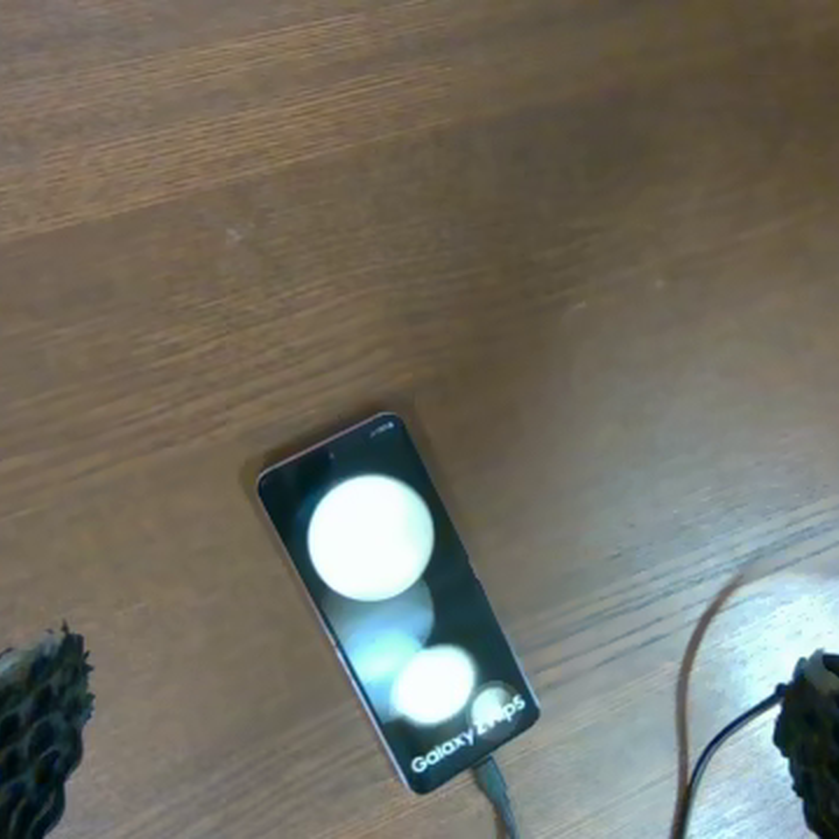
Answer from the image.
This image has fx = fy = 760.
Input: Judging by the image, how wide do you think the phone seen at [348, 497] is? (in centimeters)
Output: 7.0 cm, roughly.
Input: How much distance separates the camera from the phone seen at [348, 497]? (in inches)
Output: The camera is 13.1 in from the phone seen at [348, 497].
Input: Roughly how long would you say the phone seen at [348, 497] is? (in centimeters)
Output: It comes to about 16.5 cm.
